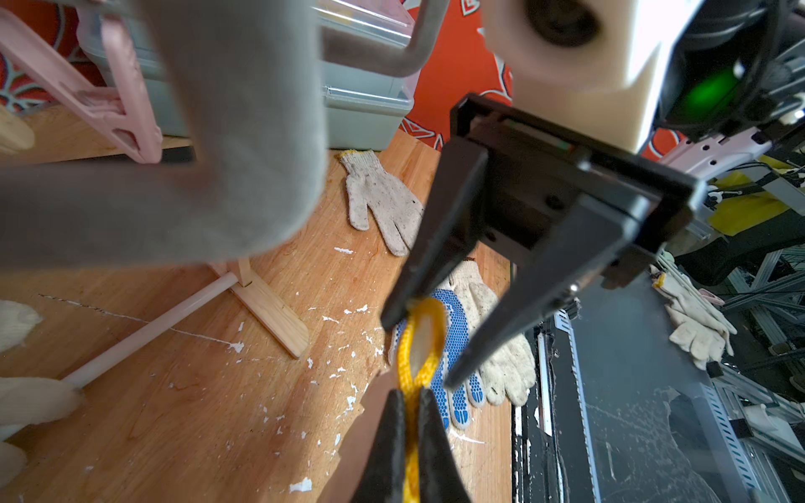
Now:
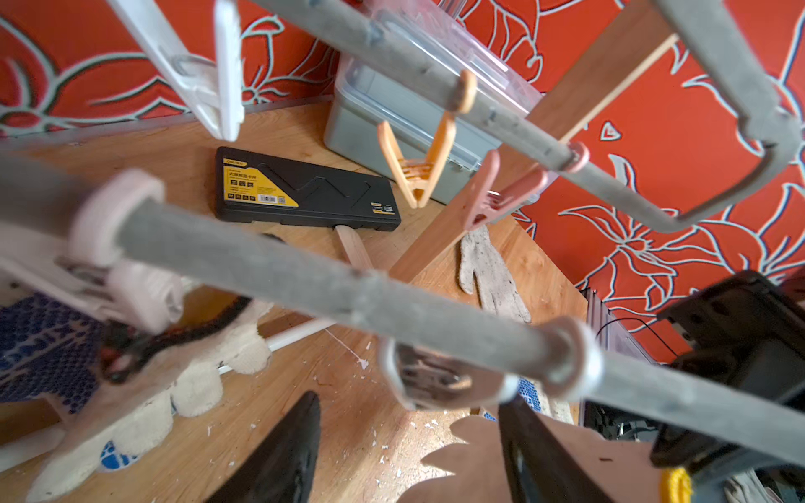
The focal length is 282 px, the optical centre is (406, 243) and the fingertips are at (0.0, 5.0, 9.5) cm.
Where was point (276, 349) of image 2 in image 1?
[95, 377]
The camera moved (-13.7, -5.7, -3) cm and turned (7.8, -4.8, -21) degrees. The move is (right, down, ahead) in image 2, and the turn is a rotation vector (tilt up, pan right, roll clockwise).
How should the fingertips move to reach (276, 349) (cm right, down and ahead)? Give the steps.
Same point in image 1: (95, 377)
Lens distortion: small
Without the rotation = (95, 377) rotated by (-7.8, 4.8, 21) degrees = (99, 297)
Parallax in x = 99 - 276 = -177 px
Pixels from centre = 99 - 406 = -307 px
Depth = (focal length × move right - pixels from centre × move ahead) / parallax = (282 × (-13.7) - (-307) × (-3)) / (-177) = (-3863.4 - 921) / (-177) = -4784.4 / (-177) = 27.0 cm
Right of the camera ≈ -12.6 cm
Down from the camera ≈ 9.5 cm
From the fingertips = (right, down, depth) - fingertips = (-12.6, 9.5, 27.0) - (0.0, 5.0, 9.5) = (-12.6, 4.5, 17.5) cm
Would closing now pinch that exact spot? no
